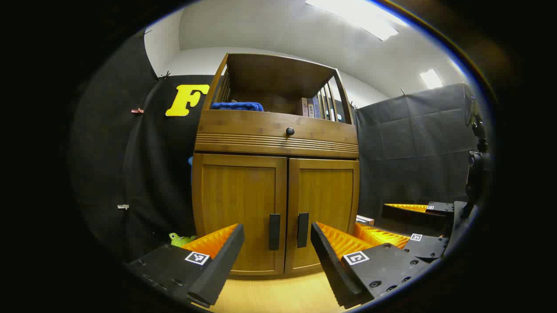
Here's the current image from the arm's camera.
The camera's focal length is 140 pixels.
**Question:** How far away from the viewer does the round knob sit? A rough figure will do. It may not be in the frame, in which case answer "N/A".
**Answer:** 435 mm

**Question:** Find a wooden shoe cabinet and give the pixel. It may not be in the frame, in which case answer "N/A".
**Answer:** (277, 144)

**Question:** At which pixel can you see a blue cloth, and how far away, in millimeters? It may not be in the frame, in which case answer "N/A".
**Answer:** (237, 106), 434 mm

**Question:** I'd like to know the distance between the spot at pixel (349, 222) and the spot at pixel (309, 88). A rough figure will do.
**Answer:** 888 mm

